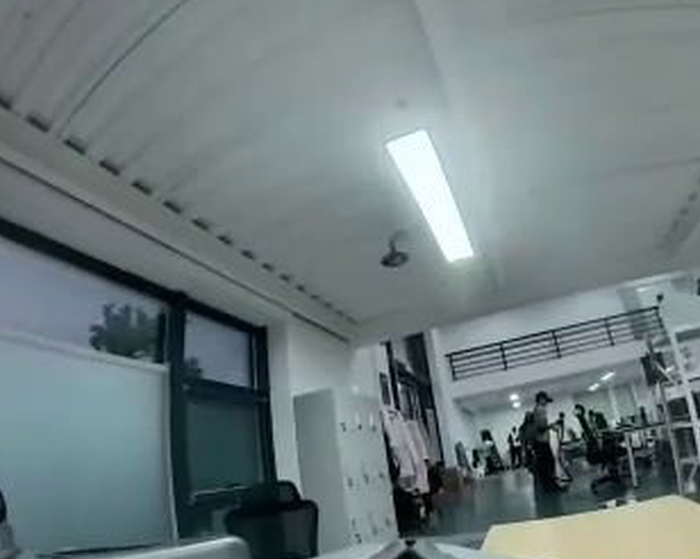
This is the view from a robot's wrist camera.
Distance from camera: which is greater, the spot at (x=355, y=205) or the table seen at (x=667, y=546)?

the spot at (x=355, y=205)

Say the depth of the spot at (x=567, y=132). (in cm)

180.2 cm

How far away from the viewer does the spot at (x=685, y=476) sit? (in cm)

190.0 cm

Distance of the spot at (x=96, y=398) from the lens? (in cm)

176.6 cm

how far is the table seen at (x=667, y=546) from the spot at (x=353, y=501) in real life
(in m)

2.130 m

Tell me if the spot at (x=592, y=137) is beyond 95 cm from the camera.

yes

